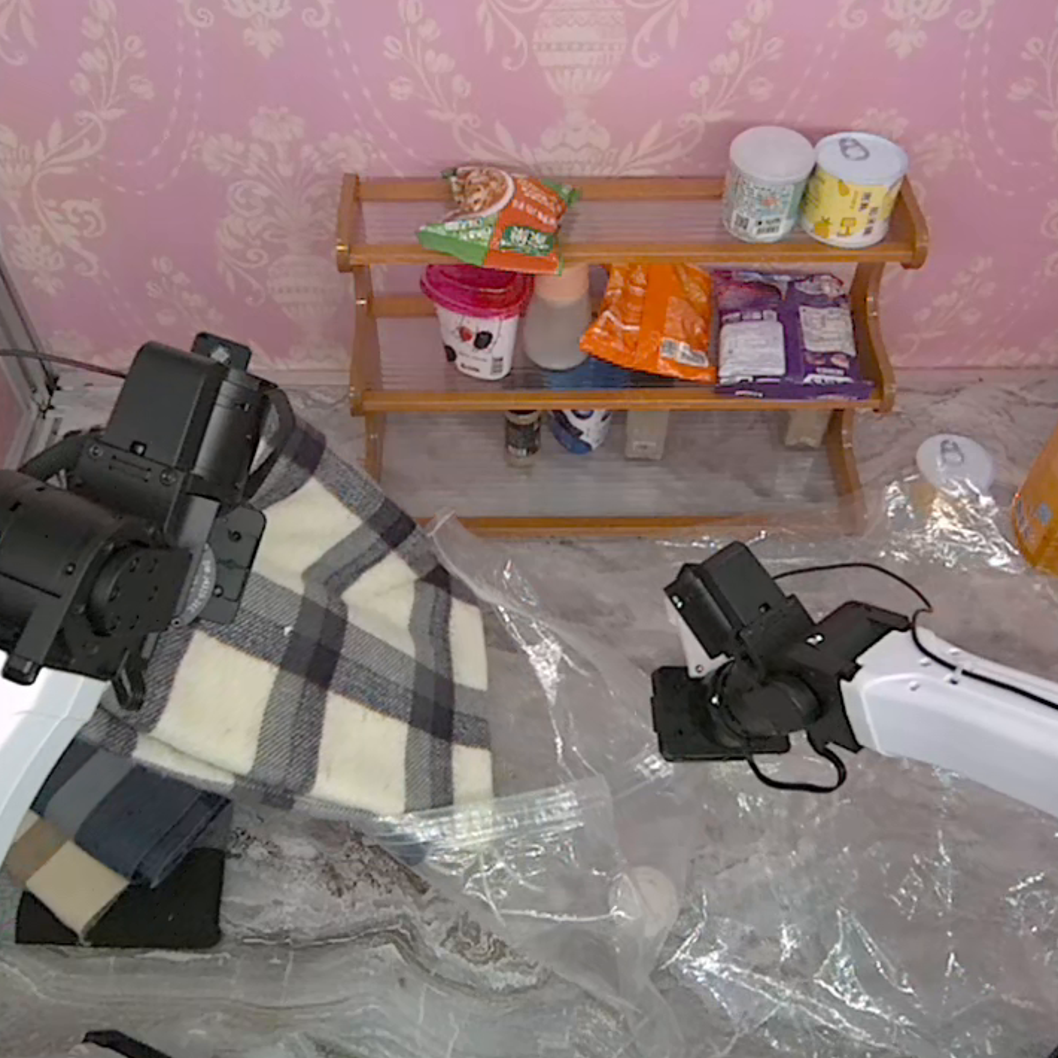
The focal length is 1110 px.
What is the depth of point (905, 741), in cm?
60.7
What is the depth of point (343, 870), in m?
0.886
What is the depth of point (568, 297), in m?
0.968
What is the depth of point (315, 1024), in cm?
81.9
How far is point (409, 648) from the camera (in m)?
0.834
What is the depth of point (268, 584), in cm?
73.4
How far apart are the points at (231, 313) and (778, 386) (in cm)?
58.9
